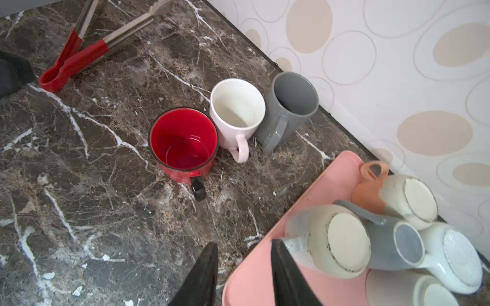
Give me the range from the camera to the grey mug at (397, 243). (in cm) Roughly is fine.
I'd say 23 centimetres.

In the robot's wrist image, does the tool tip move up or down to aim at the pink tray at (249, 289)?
The gripper should go down.

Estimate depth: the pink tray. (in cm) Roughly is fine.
25 centimetres, roughly.

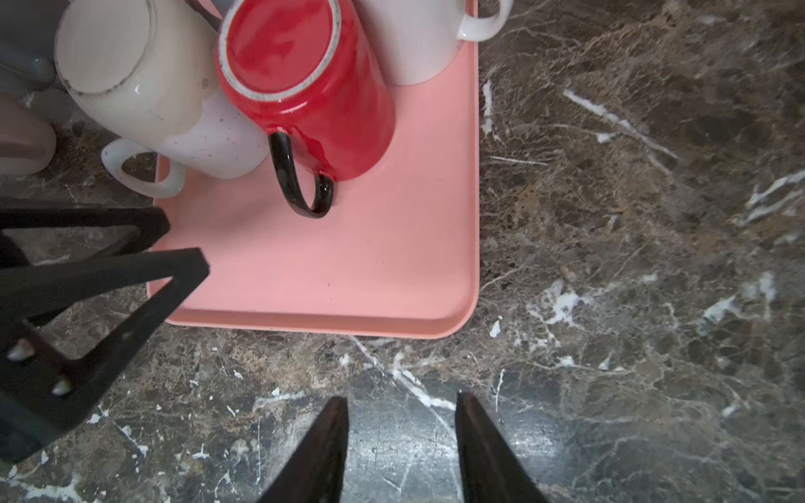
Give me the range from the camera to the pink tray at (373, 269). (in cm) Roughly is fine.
I'd say 21 centimetres.

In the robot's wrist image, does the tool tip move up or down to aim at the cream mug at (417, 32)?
The gripper should go up.

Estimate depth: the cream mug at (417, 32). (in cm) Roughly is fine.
18 centimetres, roughly.

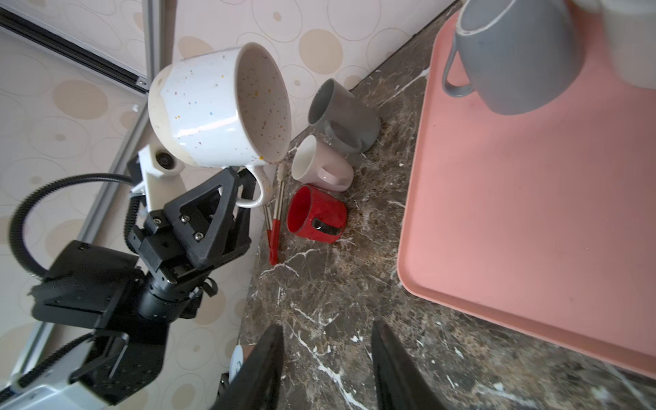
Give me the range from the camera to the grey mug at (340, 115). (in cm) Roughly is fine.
I'd say 38 centimetres.

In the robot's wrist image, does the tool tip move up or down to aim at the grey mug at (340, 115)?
The gripper should go up.

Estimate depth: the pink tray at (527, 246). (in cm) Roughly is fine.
20 centimetres, roughly.

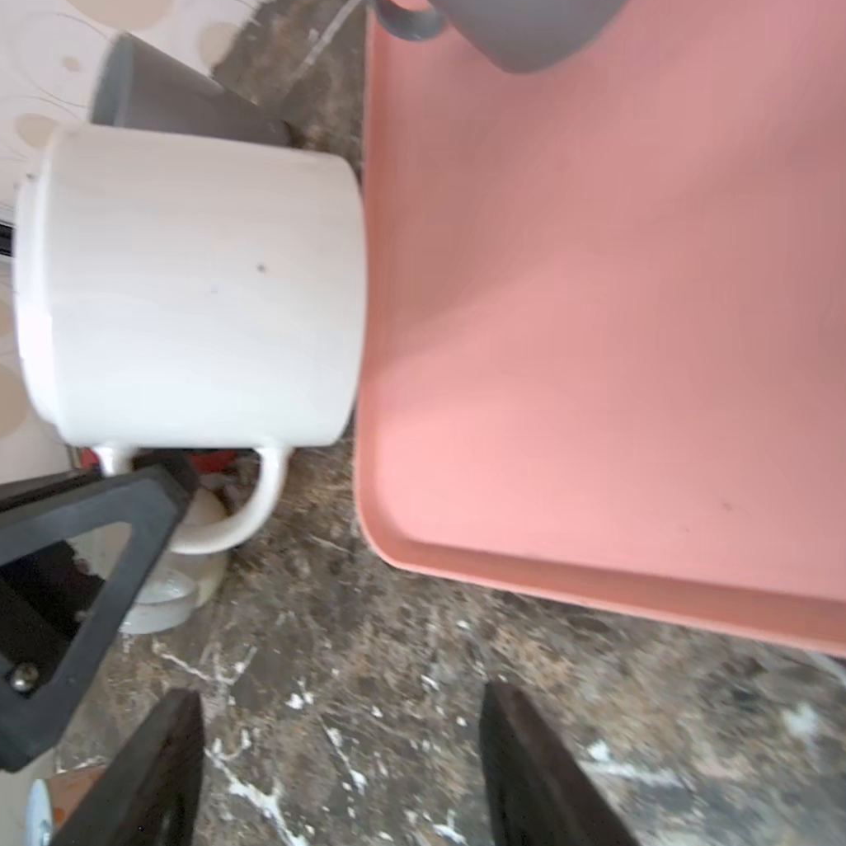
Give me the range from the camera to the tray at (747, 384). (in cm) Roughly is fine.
I'd say 17 centimetres.

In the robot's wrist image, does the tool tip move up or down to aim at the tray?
The gripper should go up.

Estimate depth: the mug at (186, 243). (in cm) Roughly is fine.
14 centimetres, roughly.

